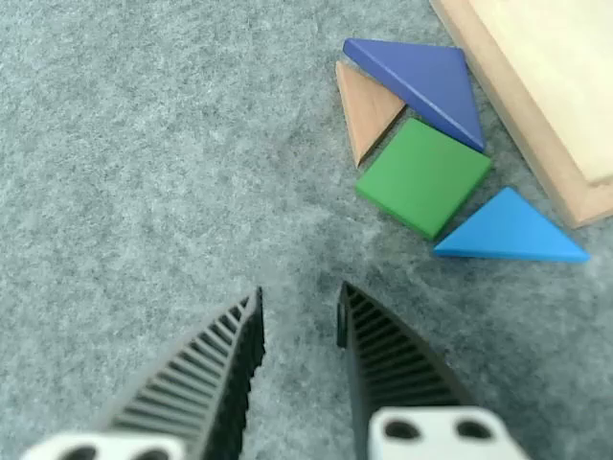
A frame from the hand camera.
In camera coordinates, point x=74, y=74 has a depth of 21 cm.
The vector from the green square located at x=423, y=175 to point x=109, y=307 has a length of 13 cm.
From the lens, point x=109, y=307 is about 17 cm away.
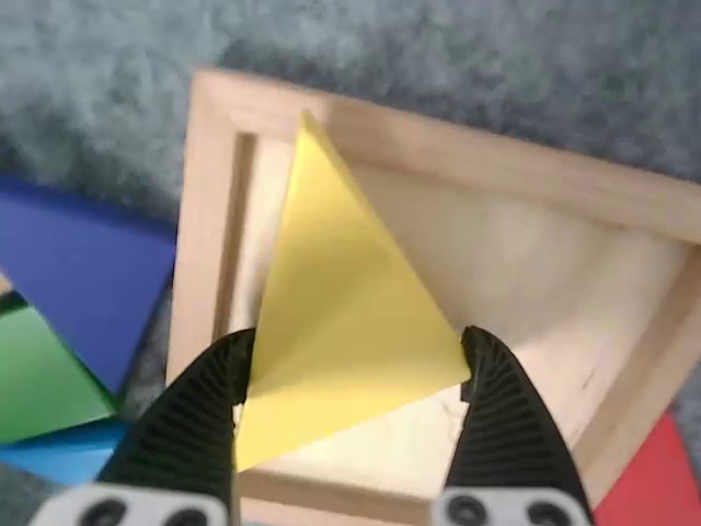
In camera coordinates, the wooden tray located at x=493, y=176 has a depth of 11 cm.
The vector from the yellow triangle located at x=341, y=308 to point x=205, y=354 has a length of 3 cm.
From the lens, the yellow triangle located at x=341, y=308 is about 10 cm away.
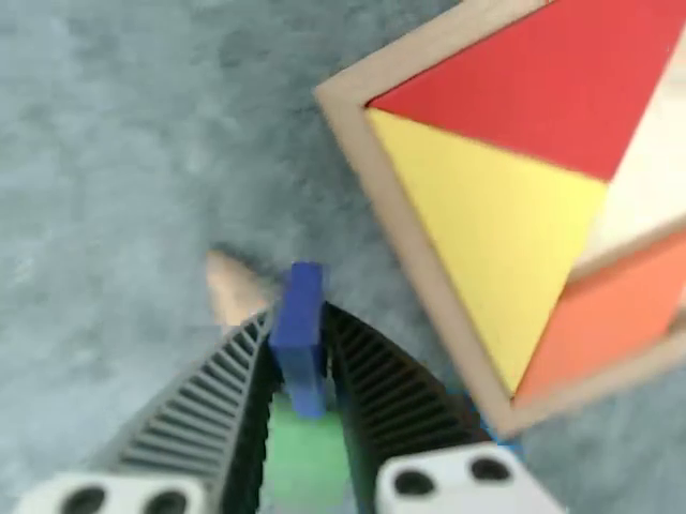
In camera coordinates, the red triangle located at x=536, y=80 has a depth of 12 cm.
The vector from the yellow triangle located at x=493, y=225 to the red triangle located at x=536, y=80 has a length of 4 cm.
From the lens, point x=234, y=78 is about 14 cm away.
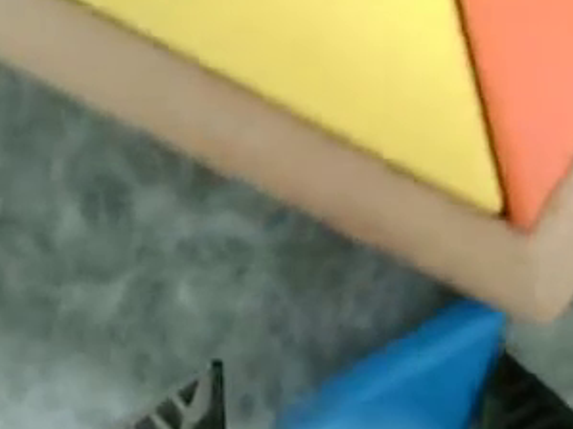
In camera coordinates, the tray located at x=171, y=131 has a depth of 10 cm.
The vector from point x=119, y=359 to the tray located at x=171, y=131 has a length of 4 cm.
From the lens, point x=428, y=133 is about 10 cm away.
